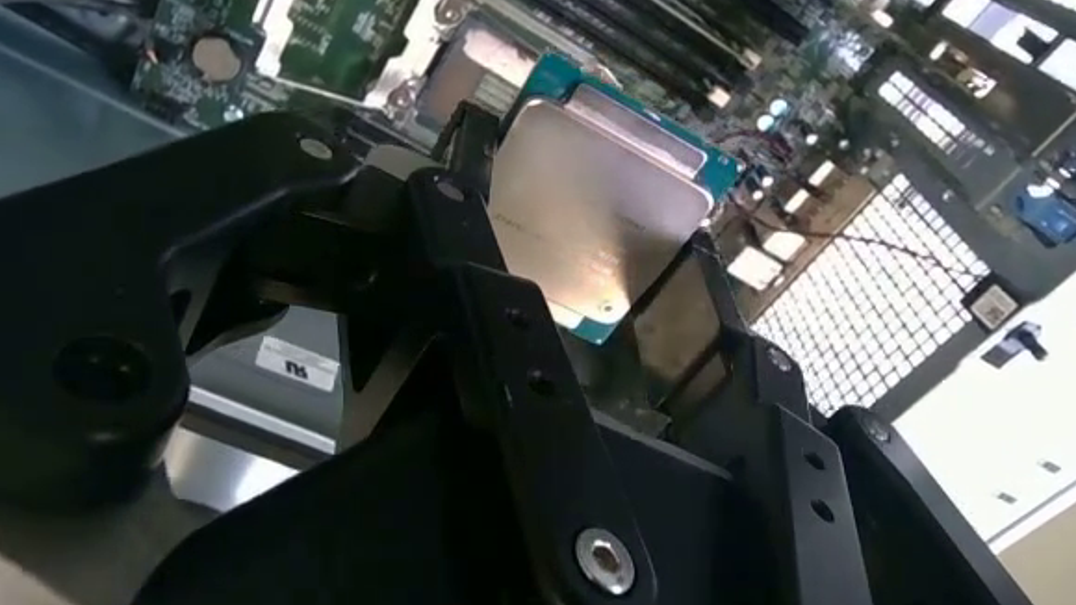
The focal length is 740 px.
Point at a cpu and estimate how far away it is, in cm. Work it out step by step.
Location: (594, 205)
Endpoints: (498, 149), (673, 258)
Apparent span = sqrt((673 - 498)^2 + (258 - 149)^2) = 206 px
Physical span ≈ 4.1 cm
Distance = focal length * physical span / apparent span = 740 * 4.1 / 206 = 14.7 cm
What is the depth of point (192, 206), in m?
0.083
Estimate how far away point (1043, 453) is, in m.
0.518
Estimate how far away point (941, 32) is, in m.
0.312
